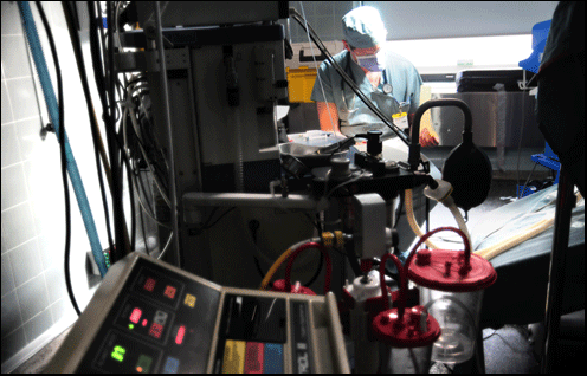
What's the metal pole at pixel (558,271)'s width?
0.1 ft

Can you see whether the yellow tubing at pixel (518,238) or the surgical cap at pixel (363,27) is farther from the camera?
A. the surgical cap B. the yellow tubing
A

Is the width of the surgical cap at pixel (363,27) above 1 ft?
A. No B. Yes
A

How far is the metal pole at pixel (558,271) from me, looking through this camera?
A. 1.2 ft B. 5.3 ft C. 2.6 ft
B

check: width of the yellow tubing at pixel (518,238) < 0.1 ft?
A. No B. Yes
B

